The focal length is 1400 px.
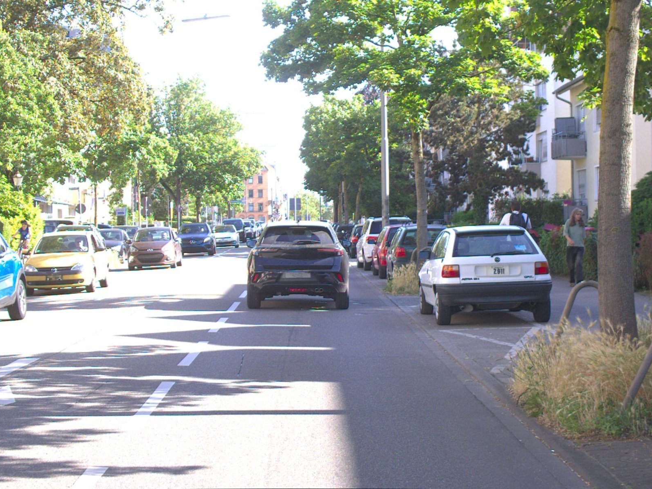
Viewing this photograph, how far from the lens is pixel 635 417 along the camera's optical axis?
31.3 feet

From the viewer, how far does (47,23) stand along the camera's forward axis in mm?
42491

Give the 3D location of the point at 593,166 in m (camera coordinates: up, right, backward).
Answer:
(3.70, 12.83, -67.28)

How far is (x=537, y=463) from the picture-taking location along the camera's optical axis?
8984 mm

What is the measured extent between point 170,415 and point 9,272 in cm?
1075

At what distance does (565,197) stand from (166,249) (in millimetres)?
27319

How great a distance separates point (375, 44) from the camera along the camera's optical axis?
3166 centimetres

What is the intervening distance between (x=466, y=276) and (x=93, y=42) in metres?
27.9

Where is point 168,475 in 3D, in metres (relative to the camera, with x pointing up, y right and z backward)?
(-1.37, -0.94, -8.30)

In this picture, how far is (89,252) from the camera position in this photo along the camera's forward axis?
3216 cm

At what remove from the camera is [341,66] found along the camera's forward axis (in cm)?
3265

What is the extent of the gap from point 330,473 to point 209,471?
0.74 meters

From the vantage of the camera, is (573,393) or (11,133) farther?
(11,133)

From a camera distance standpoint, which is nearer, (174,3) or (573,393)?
(573,393)

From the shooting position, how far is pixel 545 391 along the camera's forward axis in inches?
447

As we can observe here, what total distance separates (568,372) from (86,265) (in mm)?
22103

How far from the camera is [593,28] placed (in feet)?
46.8

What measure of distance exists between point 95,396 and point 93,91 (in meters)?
31.8

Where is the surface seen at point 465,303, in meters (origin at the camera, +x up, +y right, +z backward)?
(-0.82, 1.95, -19.59)

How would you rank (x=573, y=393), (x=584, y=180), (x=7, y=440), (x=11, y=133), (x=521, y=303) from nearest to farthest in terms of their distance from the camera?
(x=7, y=440), (x=573, y=393), (x=521, y=303), (x=11, y=133), (x=584, y=180)

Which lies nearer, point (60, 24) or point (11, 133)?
point (11, 133)

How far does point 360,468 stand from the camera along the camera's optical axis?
28.4 ft

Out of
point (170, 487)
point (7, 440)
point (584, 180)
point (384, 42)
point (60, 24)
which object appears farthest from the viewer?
point (584, 180)
